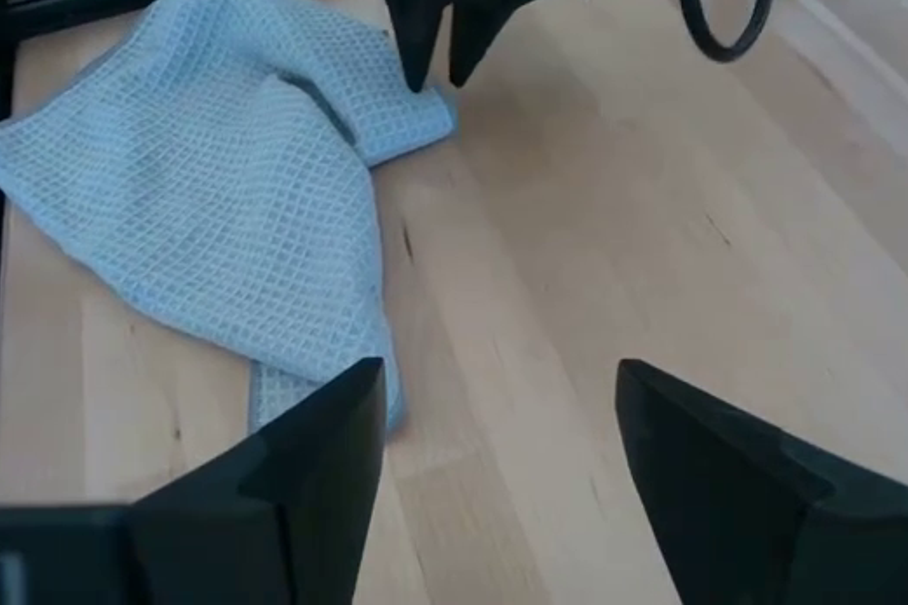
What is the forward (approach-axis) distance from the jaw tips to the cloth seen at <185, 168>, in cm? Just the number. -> 25.9
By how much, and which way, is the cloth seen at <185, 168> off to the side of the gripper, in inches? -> left by 7.1
